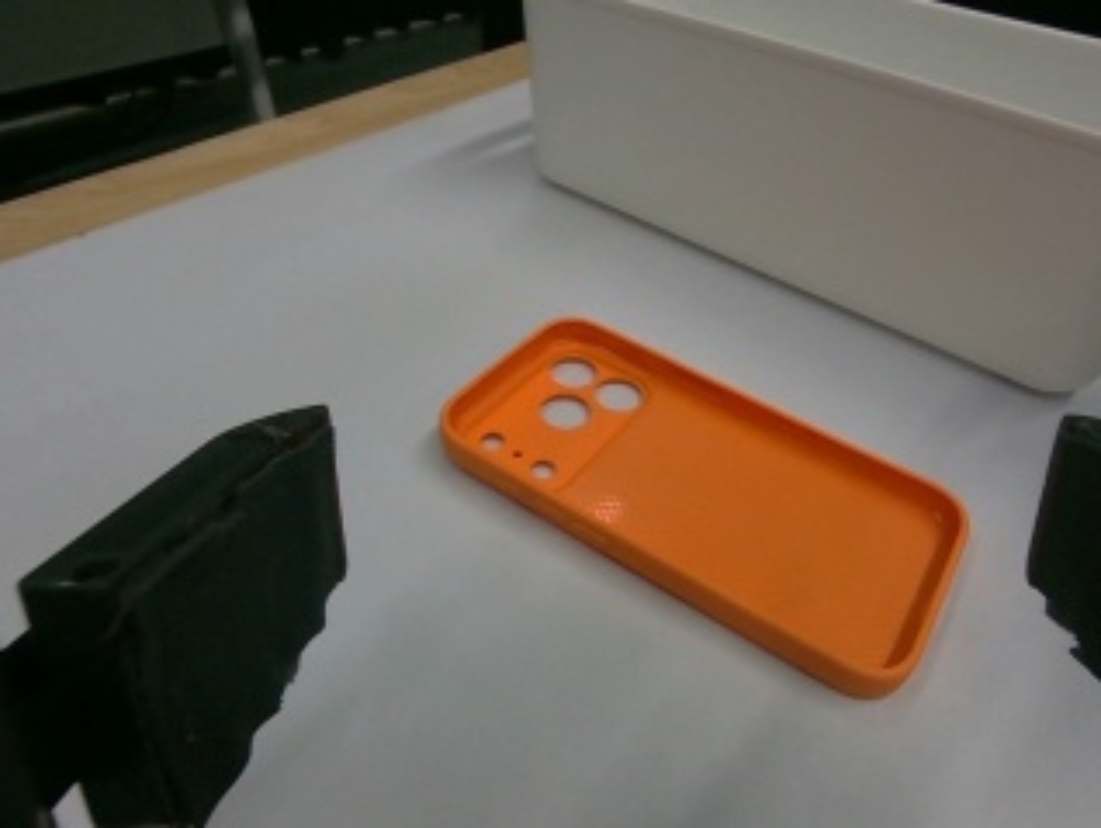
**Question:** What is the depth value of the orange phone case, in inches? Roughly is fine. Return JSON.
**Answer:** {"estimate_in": 9}

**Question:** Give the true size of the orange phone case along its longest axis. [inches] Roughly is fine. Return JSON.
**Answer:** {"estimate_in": 6}

